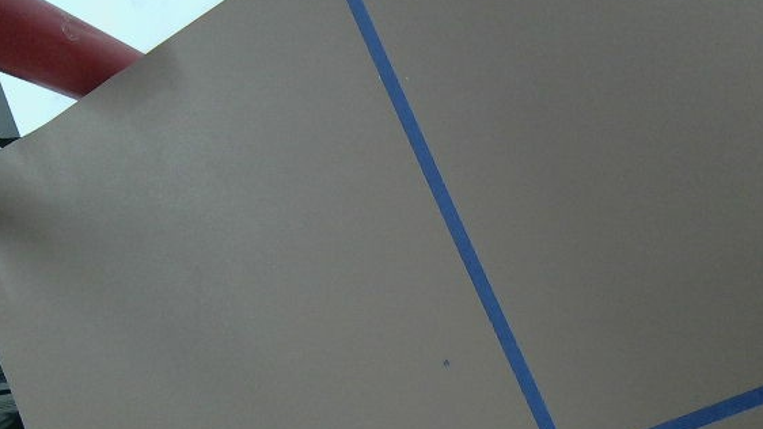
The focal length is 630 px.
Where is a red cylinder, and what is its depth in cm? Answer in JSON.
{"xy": [41, 53], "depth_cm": 45.8}
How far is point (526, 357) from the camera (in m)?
0.412
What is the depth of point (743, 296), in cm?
37.6
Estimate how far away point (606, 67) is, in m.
0.395
